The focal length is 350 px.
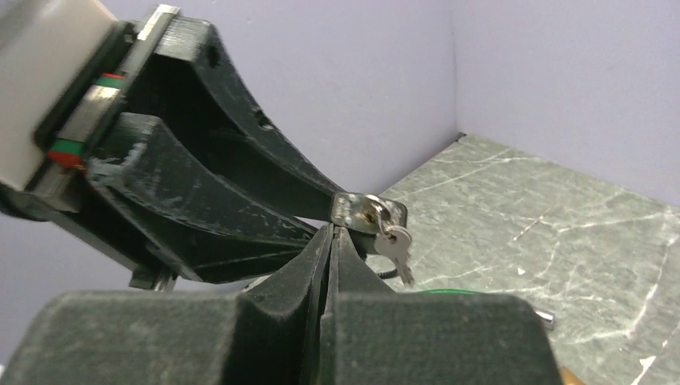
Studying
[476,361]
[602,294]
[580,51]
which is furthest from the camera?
[580,51]

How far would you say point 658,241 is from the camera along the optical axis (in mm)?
533

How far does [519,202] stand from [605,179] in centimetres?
16.6

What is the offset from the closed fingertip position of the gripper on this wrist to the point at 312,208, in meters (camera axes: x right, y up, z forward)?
(-0.010, 0.010, 0.017)

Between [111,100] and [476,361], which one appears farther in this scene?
[111,100]

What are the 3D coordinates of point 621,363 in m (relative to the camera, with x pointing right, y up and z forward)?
(0.341, -0.214, 0.427)

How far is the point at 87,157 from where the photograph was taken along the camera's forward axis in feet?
0.292

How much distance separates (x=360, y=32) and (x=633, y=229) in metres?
0.566

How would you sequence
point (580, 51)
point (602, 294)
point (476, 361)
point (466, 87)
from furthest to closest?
point (466, 87), point (580, 51), point (602, 294), point (476, 361)

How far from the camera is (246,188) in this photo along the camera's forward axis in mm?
159

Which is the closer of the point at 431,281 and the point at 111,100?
the point at 111,100

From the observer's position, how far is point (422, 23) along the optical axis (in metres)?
0.698

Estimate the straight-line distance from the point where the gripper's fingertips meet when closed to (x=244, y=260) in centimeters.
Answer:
4.1

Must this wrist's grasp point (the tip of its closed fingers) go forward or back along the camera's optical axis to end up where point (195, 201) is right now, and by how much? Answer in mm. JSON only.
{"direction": "back", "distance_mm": 41}

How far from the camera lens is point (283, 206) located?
16.6 centimetres

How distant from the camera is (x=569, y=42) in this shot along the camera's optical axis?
0.580 m

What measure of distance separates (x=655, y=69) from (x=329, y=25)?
0.499 meters

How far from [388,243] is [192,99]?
0.093 m

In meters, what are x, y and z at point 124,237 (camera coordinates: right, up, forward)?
(-0.081, -0.017, 0.126)

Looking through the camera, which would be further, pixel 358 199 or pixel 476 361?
pixel 358 199

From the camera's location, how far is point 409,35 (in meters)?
0.691

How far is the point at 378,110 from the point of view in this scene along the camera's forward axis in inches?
28.60

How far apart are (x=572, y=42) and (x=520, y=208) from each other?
0.971ft

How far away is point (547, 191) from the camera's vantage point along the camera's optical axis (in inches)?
26.18

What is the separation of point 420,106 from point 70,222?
0.759 meters

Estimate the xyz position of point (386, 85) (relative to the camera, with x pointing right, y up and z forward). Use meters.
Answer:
(0.081, 0.215, 0.709)

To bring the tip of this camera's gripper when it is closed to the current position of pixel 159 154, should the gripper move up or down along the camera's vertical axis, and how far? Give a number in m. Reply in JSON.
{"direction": "up", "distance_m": 0.029}
